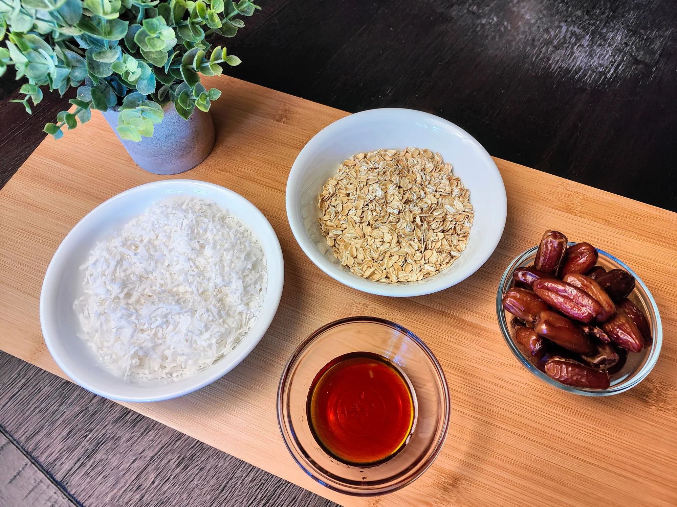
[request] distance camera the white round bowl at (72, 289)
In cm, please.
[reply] 38.0 cm
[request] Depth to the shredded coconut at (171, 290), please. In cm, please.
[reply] 36.7 cm
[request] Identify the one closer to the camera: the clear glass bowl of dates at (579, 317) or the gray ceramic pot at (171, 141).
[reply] the clear glass bowl of dates
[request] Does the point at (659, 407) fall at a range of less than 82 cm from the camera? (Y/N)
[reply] Y
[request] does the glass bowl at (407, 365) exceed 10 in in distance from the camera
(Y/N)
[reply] Y
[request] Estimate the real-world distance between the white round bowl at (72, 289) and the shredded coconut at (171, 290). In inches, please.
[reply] 2.7 in
